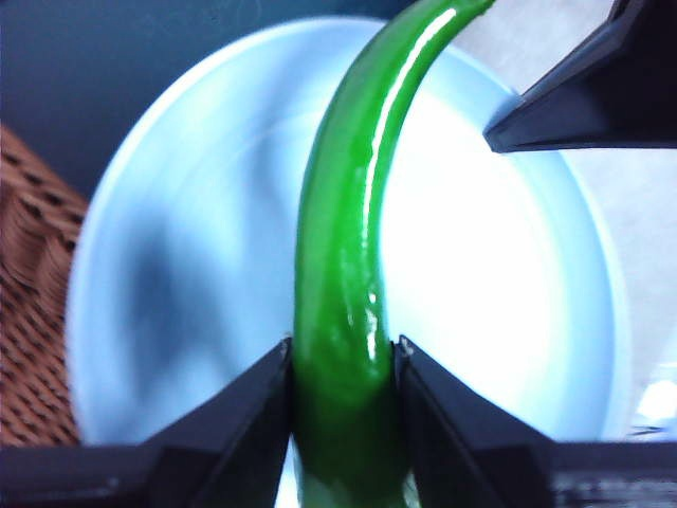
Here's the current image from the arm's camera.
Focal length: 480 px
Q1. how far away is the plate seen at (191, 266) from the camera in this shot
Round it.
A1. 20cm

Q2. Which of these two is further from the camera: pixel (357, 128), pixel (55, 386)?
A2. Pixel (55, 386)

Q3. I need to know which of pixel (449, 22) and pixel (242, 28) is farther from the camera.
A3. Pixel (242, 28)

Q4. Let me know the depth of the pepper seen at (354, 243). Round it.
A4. 12cm

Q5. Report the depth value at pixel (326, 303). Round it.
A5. 11cm

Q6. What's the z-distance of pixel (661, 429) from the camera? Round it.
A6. 30cm

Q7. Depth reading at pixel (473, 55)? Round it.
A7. 33cm

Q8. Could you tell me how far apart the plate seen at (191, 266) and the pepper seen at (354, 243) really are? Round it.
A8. 10cm

